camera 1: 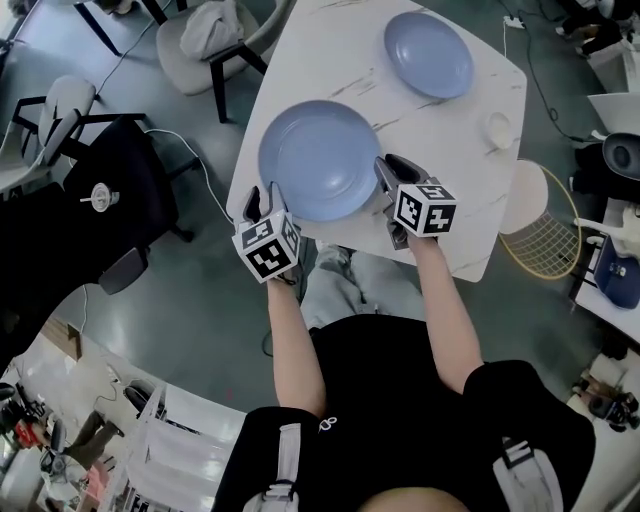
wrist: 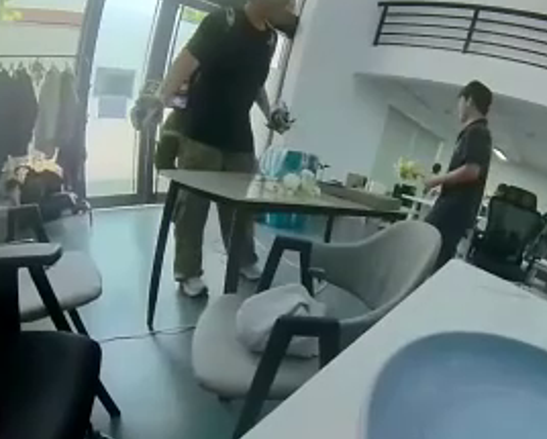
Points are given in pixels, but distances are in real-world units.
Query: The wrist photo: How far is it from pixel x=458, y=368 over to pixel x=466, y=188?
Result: approx. 5.8 ft
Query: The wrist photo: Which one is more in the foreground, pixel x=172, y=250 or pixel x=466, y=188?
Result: pixel x=466, y=188
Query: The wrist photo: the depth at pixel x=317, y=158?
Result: approx. 12.4 ft
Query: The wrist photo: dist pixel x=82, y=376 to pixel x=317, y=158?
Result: approx. 11.5 ft
